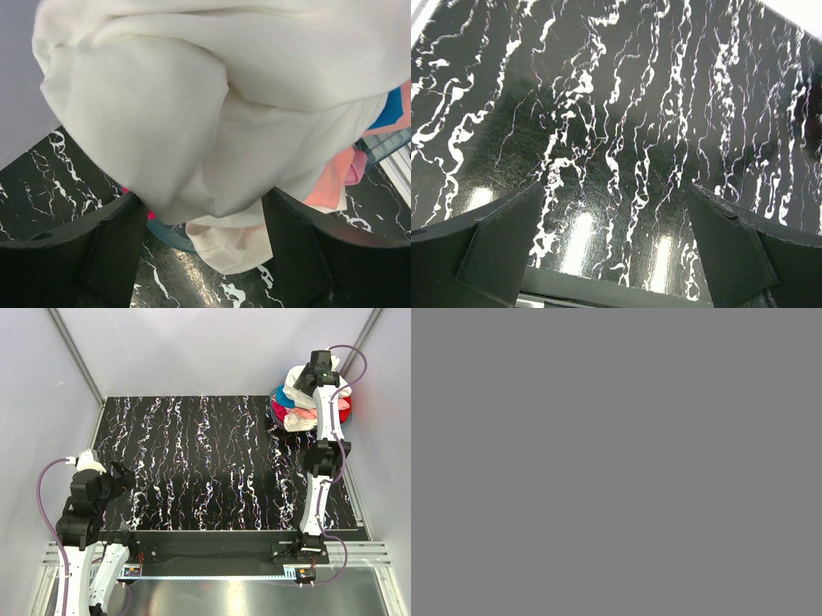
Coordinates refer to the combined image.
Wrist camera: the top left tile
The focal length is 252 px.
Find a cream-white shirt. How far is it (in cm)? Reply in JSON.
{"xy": [212, 109], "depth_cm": 10.4}
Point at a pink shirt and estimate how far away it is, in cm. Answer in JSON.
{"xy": [334, 180], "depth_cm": 19.9}
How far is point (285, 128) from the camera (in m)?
0.12
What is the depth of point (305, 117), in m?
0.12
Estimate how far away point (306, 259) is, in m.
0.08
